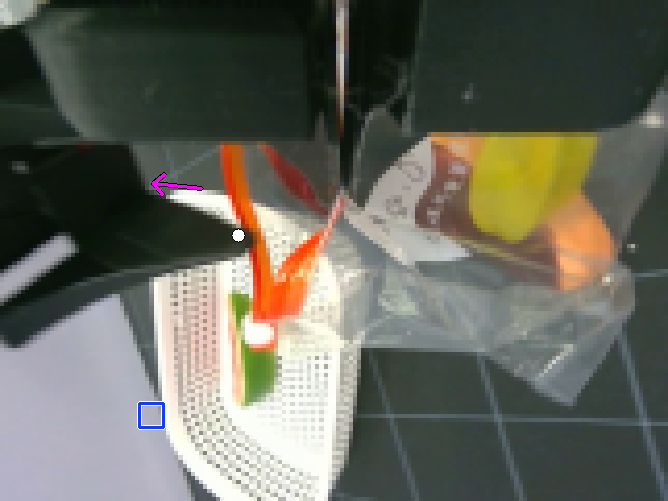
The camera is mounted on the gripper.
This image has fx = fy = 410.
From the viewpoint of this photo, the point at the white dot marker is 199 mm away.
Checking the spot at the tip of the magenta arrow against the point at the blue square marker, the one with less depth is the spot at the tip of the magenta arrow.
